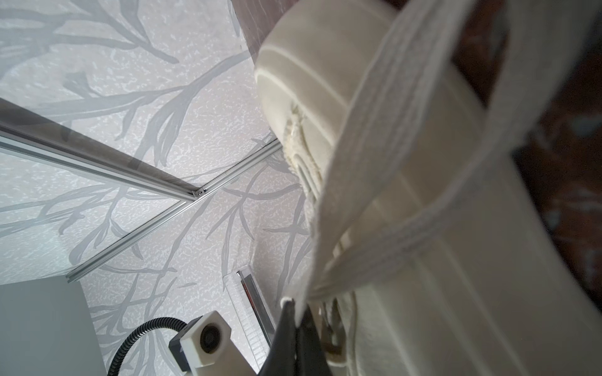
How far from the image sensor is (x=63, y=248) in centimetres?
65.7

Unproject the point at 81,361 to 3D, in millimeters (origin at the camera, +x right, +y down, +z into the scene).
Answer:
(-708, 538, 706)

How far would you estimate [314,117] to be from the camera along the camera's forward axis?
0.071 metres

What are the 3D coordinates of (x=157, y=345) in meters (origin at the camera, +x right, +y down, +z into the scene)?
(-0.480, 0.516, 0.750)

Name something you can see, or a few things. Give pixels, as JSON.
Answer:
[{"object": "wide lace", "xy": [390, 156]}]

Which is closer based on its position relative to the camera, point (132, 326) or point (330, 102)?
point (330, 102)

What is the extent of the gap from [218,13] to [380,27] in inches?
15.41

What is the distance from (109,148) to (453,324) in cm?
60.5

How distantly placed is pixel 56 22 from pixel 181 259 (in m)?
0.706

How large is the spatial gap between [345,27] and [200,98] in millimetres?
483

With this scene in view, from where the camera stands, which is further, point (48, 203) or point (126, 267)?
point (126, 267)

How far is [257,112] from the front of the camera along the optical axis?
2.041 feet

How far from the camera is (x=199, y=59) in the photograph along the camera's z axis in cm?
40.0

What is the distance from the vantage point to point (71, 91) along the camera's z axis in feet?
1.094

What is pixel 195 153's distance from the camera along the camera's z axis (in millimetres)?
625

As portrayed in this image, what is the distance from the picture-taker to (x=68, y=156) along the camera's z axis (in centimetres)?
38.0

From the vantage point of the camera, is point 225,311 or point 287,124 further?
point 225,311

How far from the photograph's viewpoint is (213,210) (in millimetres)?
821
